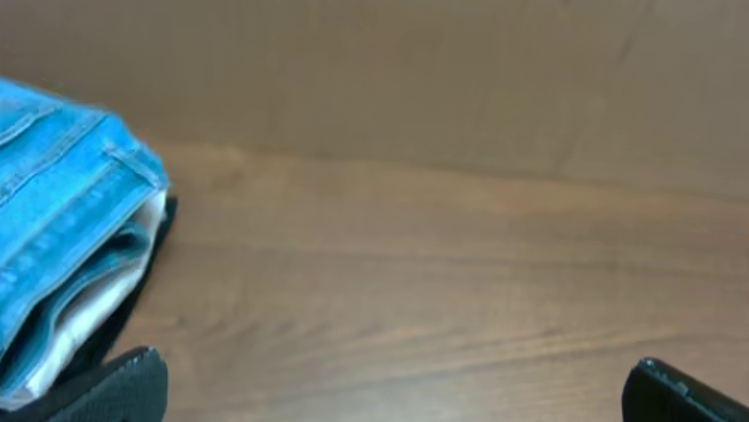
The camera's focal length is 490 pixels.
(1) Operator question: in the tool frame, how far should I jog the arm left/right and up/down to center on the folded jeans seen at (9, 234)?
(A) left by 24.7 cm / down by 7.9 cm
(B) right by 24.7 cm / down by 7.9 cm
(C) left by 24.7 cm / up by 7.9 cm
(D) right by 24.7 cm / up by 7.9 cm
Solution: A
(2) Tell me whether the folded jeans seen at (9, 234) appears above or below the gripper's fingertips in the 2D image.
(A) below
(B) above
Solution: B
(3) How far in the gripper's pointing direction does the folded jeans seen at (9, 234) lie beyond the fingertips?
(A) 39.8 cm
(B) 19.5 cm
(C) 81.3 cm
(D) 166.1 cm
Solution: B
